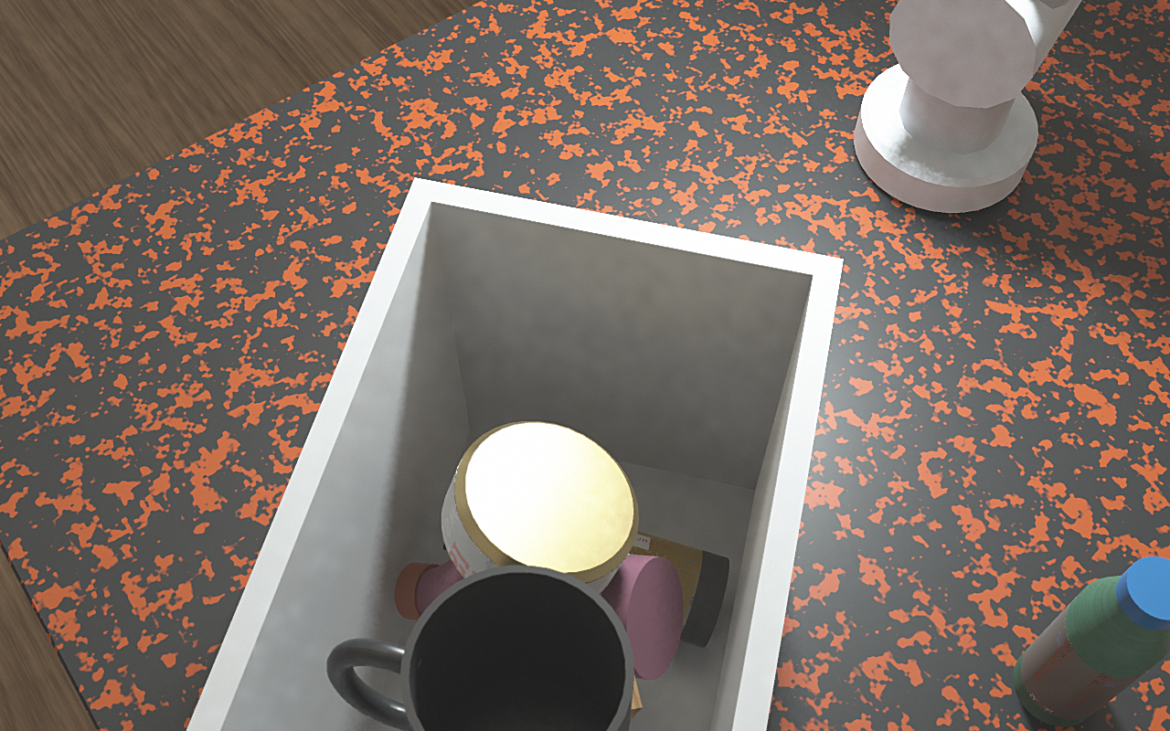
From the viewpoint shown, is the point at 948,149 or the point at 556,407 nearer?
the point at 556,407

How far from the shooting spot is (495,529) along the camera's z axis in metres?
0.513

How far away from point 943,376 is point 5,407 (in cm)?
58.7

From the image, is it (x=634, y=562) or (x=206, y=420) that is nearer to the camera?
(x=634, y=562)

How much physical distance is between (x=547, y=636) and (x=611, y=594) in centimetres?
7.3

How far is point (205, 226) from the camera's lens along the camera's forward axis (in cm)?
82.8

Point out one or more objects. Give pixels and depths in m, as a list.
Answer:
- mug (501,659): 0.498 m
- can (539,504): 0.528 m

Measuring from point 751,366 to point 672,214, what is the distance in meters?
0.249

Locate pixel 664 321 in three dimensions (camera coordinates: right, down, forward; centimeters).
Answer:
(3.9, -2.2, 59.3)

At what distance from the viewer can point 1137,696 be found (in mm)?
657

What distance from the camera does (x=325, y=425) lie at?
49.5cm

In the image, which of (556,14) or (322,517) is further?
(556,14)

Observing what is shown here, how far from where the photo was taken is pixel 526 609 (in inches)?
18.30

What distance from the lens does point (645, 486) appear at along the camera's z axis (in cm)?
72.1

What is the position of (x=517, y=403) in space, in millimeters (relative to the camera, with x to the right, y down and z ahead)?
(-39, 22, 700)

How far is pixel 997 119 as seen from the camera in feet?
2.603

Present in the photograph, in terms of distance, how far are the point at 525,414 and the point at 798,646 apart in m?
0.203

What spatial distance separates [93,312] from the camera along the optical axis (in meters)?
0.791
